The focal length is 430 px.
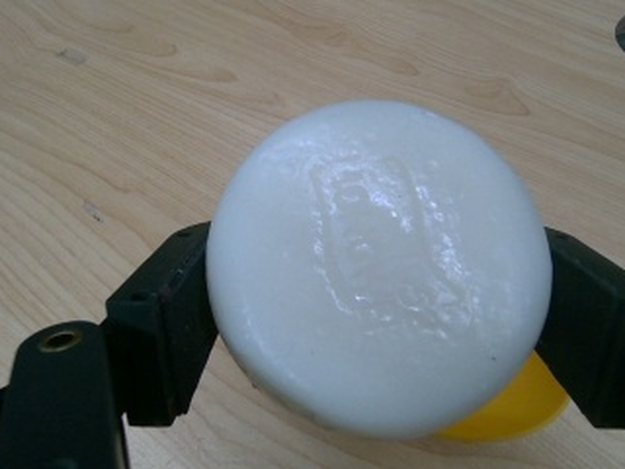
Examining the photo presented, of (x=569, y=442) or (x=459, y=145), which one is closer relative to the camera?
(x=459, y=145)

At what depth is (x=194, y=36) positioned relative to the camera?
0.28 m

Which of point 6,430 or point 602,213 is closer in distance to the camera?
point 6,430

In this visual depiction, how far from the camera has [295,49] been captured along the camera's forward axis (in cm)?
26.9

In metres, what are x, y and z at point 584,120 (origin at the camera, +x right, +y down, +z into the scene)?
(0.150, -0.063, 0.225)

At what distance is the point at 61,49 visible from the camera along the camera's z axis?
29.4 centimetres

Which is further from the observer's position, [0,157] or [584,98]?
[0,157]

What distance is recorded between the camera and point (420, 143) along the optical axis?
0.08 metres

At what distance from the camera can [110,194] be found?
0.788 ft

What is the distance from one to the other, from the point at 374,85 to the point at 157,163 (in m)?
0.13

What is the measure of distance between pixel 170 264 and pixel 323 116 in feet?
0.13

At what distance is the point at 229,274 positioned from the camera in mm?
76

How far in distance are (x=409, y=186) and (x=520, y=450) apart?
0.15 meters

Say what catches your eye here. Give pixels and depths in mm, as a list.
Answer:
- yellow bowl (514,407): 128 mm
- round white soap bar (377,264): 72 mm

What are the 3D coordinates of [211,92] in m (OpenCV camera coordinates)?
(-0.061, -0.087, 0.263)

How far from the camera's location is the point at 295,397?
0.07 m

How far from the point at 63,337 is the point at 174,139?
0.20m

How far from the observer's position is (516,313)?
6.9 cm
